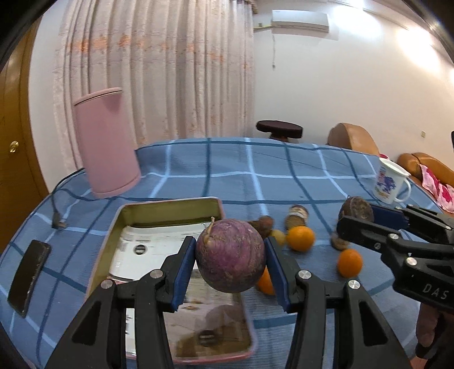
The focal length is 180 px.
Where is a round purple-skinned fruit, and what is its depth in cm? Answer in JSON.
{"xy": [230, 255], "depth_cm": 9.2}
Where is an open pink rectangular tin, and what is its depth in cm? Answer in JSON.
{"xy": [170, 204], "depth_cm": 23.9}
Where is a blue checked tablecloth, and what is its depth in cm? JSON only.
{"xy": [227, 170], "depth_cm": 40.6}
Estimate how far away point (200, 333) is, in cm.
12.8
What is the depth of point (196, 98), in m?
1.335
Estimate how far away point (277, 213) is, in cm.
28.5
